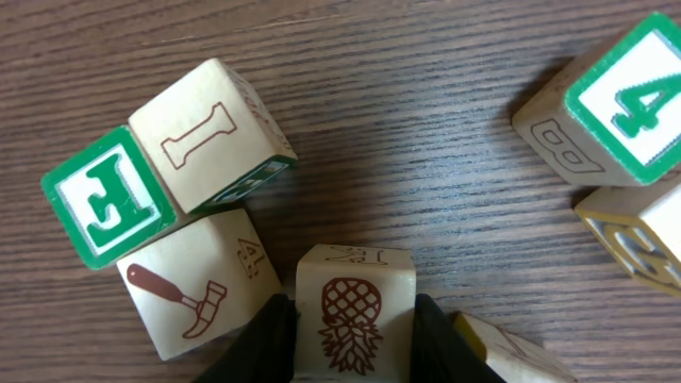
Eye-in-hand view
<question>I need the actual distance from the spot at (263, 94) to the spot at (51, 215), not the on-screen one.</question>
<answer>92 mm</answer>
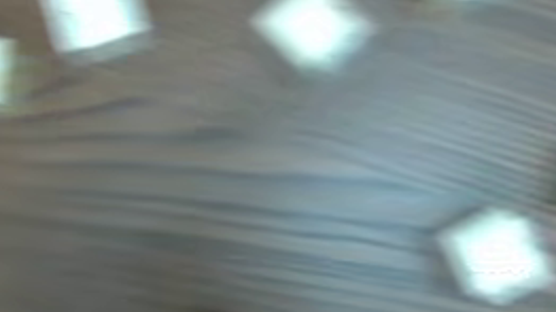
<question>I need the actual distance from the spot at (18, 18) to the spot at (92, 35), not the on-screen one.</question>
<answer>55 mm</answer>
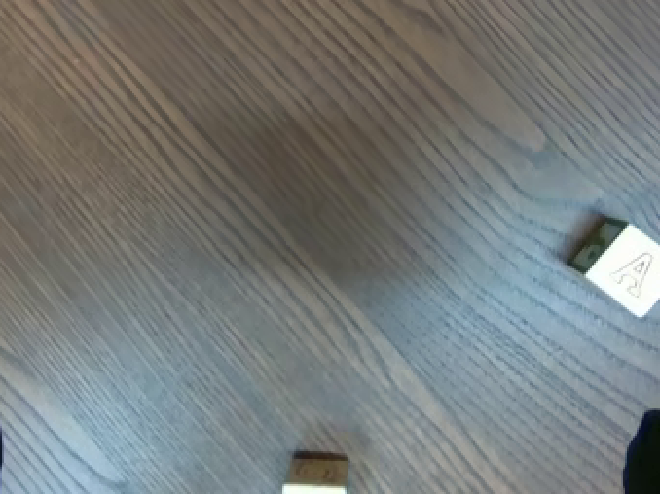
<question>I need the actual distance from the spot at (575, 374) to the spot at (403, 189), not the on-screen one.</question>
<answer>123 mm</answer>
